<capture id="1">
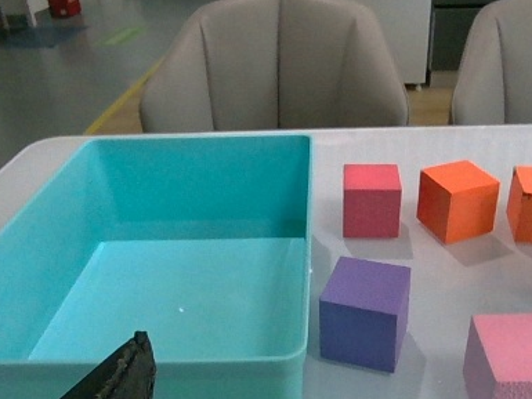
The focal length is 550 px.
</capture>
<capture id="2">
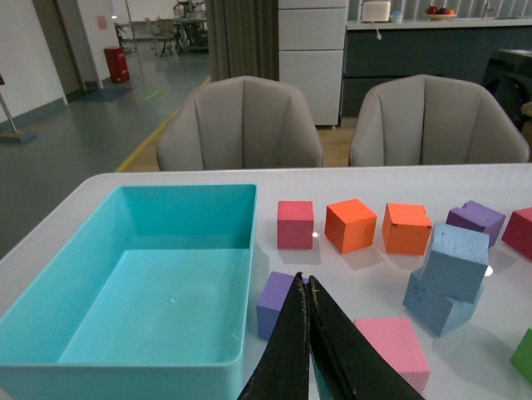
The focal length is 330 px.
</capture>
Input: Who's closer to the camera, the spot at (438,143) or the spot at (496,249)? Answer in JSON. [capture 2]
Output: {"answer": "spot at (496,249)"}
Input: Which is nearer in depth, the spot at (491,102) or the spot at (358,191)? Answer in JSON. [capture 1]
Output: {"answer": "spot at (358,191)"}
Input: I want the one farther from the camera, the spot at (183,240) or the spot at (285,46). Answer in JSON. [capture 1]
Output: {"answer": "spot at (285,46)"}
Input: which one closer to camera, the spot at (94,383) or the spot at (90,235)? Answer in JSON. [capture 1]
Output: {"answer": "spot at (94,383)"}
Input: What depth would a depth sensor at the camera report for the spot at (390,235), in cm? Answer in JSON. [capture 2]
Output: {"answer_cm": 52.0}
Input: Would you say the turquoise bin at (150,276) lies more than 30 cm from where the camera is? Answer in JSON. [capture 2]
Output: {"answer": true}
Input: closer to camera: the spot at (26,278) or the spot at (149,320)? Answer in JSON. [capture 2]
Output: {"answer": "spot at (149,320)"}
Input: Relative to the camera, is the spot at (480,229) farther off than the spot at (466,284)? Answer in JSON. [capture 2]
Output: {"answer": true}
